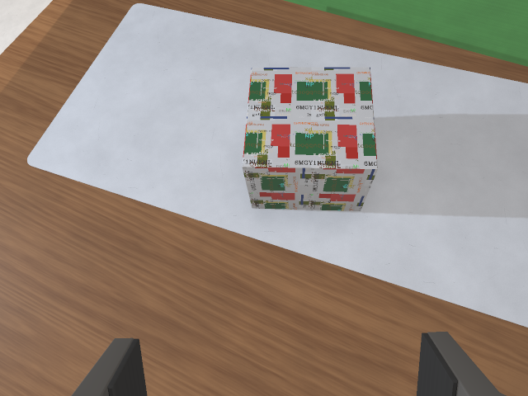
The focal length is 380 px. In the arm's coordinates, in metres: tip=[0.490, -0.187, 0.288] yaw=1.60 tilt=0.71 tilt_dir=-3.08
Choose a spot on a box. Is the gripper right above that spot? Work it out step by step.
Box: at (309, 138)
Going straight down, the gripper lands at: (287, 372)
Offset right in the picture ≈ 0.028 m
Offset up in the picture ≈ 0.185 m
Picture right, in the arm's axes = (cos(yaw), sin(yaw)) = (cos(1.60), sin(1.60)) = (-0.029, 1.000)
Picture up, in the arm's axes = (-sin(yaw), cos(yaw)) = (-1.000, -0.029)
Move = offset right * picture right + offset up * picture up = 0.028 * (-0.029, 1.000) + 0.185 * (-1.000, -0.029) = (-0.186, 0.023) m
Target = tip + move = (0.490, -0.187) + (-0.186, 0.023) = (0.304, -0.164) m
Length of the move = sqrt((-0.186)^2 + 0.023^2) = 0.187 m
Lined up (within 0.02 m)? 0.187 >= 0.02, so no
